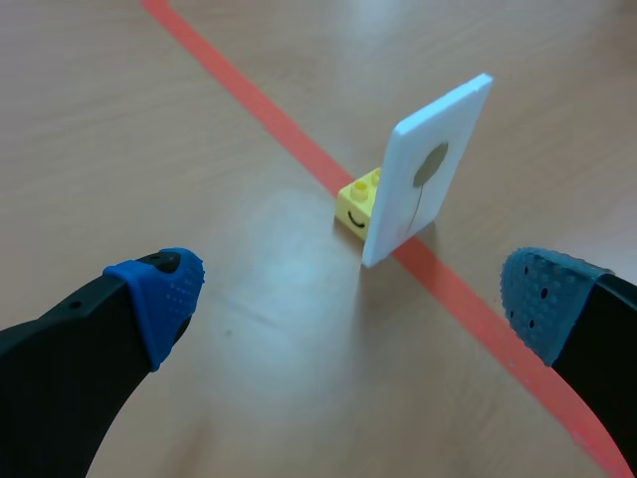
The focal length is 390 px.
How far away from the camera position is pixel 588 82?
338 mm

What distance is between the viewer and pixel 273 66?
29.8 cm

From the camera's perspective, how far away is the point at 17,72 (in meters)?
0.259

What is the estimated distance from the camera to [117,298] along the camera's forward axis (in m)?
0.082

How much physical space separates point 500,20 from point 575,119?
6.34 inches

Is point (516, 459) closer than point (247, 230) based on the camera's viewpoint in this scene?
Yes

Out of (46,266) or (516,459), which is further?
(46,266)

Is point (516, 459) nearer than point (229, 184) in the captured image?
Yes

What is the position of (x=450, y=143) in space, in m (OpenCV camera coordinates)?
(0.054, -0.043, 0.165)

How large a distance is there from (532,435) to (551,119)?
0.788 ft

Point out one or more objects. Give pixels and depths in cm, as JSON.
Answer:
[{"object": "small brown leaf", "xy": [430, 163], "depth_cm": 16.3}, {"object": "little yellow brick", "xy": [356, 201], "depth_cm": 19.8}]

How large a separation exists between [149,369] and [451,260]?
0.523ft

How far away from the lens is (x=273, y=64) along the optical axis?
0.300 meters

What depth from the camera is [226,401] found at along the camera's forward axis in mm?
154

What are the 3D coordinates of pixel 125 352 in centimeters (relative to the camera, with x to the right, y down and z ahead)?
(-4.3, 2.3, 8.5)

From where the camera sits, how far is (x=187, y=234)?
199 mm

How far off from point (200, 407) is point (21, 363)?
0.102m

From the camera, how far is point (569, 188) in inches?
9.93
